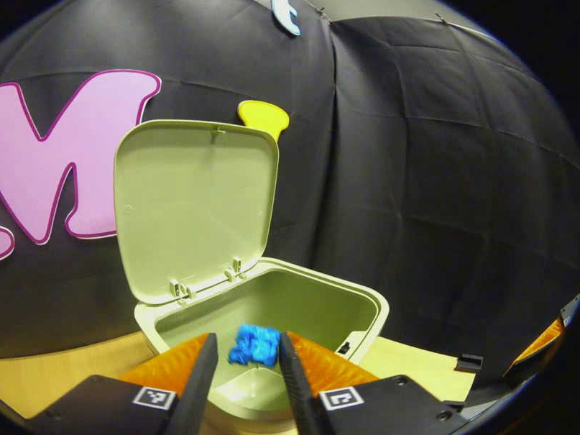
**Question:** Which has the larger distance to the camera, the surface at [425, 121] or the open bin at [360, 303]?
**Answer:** the surface at [425, 121]

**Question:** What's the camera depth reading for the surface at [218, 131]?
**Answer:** 18.5 cm

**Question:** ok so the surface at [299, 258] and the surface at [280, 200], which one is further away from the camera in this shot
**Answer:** the surface at [299, 258]

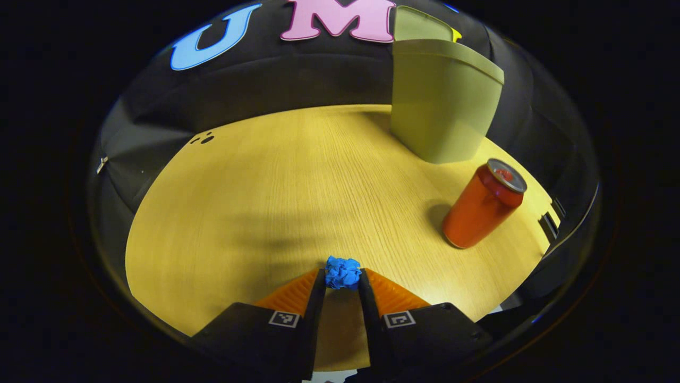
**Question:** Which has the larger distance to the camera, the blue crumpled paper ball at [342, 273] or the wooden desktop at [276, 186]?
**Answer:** the wooden desktop

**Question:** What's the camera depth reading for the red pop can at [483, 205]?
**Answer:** 11.5 cm

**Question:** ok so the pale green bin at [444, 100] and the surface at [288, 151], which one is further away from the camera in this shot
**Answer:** the surface at [288, 151]

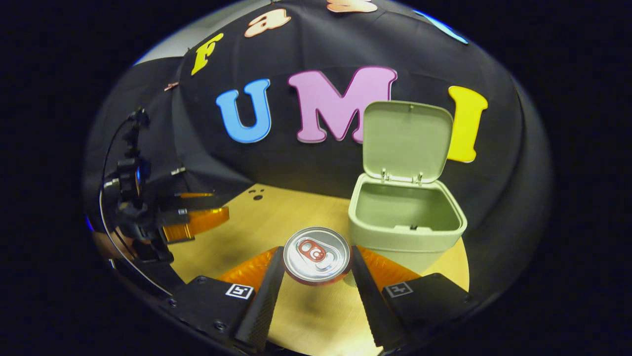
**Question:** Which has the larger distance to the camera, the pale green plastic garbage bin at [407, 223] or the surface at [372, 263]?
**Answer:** the pale green plastic garbage bin at [407, 223]

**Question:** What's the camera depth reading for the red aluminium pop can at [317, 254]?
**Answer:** 11.2 cm

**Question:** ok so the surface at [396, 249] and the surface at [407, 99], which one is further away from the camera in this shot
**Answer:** the surface at [407, 99]

